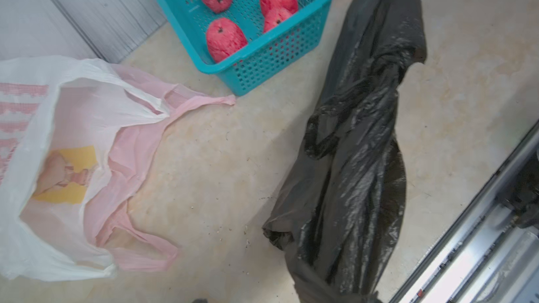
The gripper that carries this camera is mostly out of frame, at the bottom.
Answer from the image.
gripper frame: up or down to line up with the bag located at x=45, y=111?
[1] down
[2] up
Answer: [2] up
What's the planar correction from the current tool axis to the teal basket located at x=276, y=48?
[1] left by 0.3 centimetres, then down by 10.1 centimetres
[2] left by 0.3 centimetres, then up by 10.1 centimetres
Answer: [2] left by 0.3 centimetres, then up by 10.1 centimetres
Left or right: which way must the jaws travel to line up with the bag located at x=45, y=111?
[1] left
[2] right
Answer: [1] left
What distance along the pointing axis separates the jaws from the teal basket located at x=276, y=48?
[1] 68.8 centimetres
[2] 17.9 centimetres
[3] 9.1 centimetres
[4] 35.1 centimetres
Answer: [4] 35.1 centimetres
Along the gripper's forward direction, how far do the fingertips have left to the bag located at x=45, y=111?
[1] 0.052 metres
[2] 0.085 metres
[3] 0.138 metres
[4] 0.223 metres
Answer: [4] 0.223 metres
